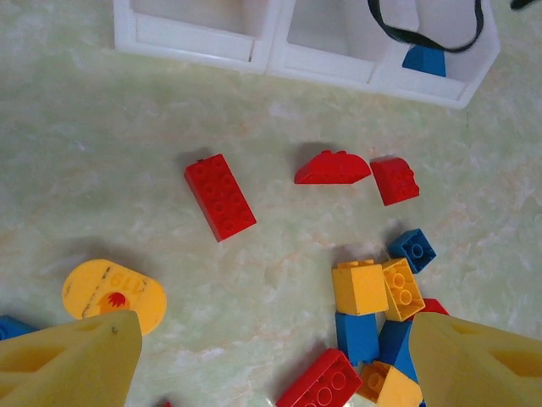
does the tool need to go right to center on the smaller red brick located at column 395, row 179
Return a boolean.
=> true
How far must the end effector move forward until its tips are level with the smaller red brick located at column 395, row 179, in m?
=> About 0.231 meters along the axis.
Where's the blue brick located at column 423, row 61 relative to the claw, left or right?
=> Right, judging by the image.
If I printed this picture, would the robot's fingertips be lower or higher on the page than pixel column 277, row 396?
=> In the picture, the robot's fingertips appear higher than pixel column 277, row 396.
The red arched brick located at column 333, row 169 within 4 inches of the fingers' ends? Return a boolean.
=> false
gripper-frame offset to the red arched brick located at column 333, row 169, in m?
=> Go 0.049 meters right, 0.043 meters down and 0.200 meters forward.
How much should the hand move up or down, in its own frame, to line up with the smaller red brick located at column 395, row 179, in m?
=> Move 0.067 meters down.
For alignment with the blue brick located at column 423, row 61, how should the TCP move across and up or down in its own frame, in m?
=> The sideways and vertical offset from the gripper's axis to the blue brick located at column 423, row 61 is 0.160 meters right and 0.032 meters up.
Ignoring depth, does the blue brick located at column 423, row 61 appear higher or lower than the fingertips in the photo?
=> In the photo, the blue brick located at column 423, row 61 appears higher than the fingertips.
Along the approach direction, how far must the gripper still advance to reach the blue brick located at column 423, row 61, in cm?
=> The blue brick located at column 423, row 61 is 32.6 centimeters ahead.
